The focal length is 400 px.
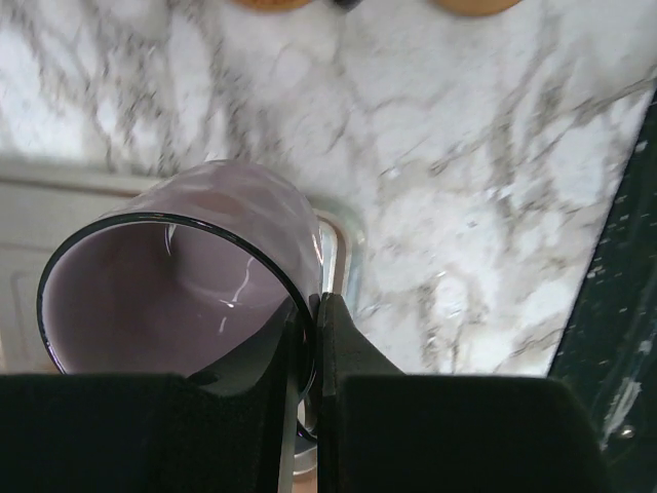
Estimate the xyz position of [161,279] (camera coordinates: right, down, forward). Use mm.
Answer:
(-72, 12, 168)

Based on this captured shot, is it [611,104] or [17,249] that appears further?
[17,249]

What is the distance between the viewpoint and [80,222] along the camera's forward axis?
0.288 meters

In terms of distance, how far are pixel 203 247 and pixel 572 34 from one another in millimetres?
247

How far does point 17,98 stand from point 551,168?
355 mm

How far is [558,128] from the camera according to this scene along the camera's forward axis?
259 mm

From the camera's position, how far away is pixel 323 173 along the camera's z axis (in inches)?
10.72

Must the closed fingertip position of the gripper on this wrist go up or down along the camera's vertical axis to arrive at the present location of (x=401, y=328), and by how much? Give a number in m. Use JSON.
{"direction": "down", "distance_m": 0.040}

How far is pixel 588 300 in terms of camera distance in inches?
11.77

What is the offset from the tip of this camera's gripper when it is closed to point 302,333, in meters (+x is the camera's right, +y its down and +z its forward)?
(0.000, 0.002, -0.047)

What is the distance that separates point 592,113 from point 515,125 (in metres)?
0.049

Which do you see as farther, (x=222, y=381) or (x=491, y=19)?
(x=491, y=19)

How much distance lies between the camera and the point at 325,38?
0.244 m

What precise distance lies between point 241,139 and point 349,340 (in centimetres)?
20.5

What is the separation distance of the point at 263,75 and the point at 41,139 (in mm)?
158

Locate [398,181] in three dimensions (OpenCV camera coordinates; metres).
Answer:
(0.045, -0.048, 0.273)

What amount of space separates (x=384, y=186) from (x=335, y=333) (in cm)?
18.9

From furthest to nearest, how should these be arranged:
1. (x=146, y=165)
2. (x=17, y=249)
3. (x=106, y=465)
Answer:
(x=17, y=249), (x=146, y=165), (x=106, y=465)

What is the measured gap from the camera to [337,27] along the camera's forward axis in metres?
0.242

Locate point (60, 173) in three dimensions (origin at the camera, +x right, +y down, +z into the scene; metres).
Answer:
(-0.184, -0.053, 0.269)

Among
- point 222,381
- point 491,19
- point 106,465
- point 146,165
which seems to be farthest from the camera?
point 146,165

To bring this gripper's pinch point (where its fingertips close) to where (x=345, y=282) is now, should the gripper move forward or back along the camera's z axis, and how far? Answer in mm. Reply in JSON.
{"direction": "forward", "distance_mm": 145}

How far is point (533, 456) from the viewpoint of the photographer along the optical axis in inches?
1.15

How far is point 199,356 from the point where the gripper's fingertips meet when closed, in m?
0.056

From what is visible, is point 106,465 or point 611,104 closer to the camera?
point 106,465

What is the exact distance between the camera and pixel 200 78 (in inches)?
9.98

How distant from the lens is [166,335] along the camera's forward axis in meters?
0.162
